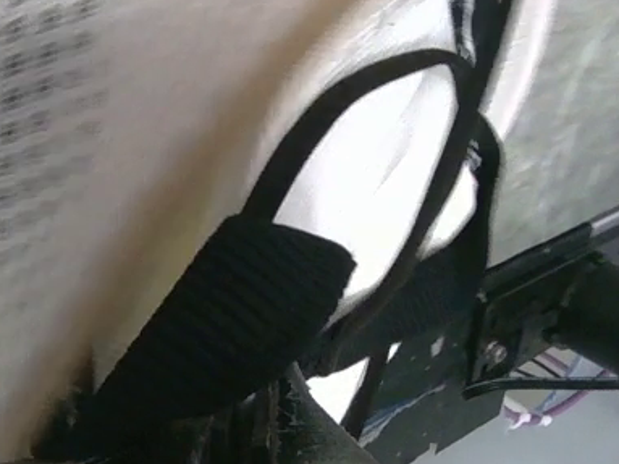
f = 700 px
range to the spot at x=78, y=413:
90 millimeters
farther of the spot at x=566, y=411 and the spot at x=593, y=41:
the spot at x=566, y=411
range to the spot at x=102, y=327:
88 millimeters
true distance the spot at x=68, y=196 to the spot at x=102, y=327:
17 millimeters
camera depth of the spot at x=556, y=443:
586 millimeters
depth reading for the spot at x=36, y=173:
84 millimeters
